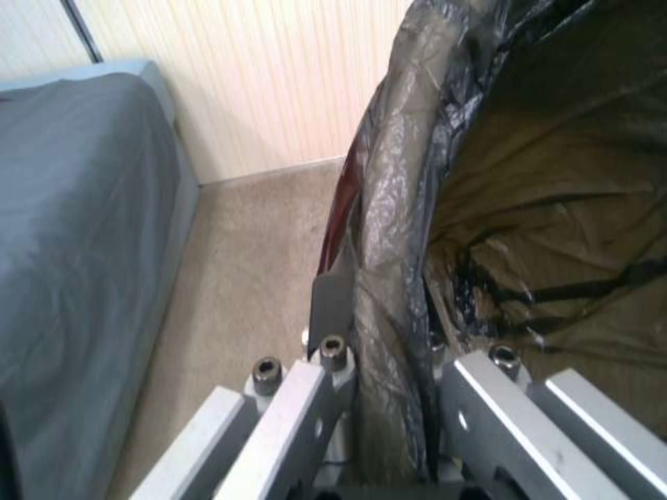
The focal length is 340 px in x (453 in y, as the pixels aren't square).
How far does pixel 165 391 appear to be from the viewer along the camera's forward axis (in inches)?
24.76

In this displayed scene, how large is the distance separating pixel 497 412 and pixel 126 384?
0.586 metres

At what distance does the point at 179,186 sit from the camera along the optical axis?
77.7 centimetres

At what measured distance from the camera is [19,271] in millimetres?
399

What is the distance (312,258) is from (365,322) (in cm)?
64.9

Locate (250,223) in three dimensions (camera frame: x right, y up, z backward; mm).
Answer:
(-197, 56, -835)

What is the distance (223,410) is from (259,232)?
74.2 cm

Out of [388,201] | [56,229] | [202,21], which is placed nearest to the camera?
[388,201]

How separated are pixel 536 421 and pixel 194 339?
69.2cm

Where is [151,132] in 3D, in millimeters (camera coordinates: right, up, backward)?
(-349, 177, -660)

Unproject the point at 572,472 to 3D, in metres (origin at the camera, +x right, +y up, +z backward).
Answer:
(0.045, -0.030, -0.062)

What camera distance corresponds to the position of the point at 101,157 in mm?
535

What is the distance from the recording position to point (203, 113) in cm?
81.4

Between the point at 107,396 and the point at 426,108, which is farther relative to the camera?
the point at 107,396

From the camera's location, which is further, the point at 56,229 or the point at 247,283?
the point at 247,283

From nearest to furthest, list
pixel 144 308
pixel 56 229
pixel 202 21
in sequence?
pixel 56 229 < pixel 144 308 < pixel 202 21

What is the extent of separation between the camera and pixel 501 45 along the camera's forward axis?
0.399ft

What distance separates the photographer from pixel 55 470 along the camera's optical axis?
0.396m

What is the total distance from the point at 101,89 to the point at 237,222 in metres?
0.340

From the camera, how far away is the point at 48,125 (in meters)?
0.575

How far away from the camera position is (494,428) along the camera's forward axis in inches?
3.03

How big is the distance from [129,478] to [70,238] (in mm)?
308

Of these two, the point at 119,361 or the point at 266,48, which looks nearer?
the point at 119,361
